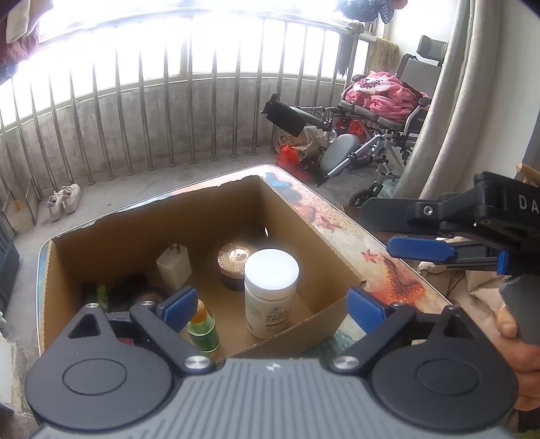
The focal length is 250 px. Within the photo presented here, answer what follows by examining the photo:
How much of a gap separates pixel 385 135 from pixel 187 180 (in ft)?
3.626

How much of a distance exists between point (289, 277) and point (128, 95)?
151.8cm

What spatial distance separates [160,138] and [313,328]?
5.167ft

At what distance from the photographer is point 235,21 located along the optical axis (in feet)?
3.578

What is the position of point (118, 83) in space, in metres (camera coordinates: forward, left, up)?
(1.071, 0.889, 0.847)

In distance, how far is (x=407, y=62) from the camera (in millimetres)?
1202

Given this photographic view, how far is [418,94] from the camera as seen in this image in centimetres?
97.9

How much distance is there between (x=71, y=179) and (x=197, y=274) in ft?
5.214

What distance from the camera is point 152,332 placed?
0.234 feet

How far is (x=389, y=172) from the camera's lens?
125.0cm

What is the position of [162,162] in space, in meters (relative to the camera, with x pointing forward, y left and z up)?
(1.528, 0.733, 0.449)

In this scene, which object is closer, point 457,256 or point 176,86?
point 457,256

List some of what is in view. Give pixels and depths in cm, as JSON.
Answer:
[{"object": "bottle", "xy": [270, 292], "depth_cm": 21.6}, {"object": "jar", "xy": [234, 265], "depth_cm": 31.1}, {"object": "box", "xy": [141, 232], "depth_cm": 29.8}, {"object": "railing", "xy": [141, 101], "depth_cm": 121.0}]

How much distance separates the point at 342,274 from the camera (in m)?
0.242

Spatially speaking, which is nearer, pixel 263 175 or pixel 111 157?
pixel 263 175

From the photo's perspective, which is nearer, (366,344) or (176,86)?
(366,344)

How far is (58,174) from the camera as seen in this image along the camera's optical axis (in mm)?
1204

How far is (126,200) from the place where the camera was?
4.027ft
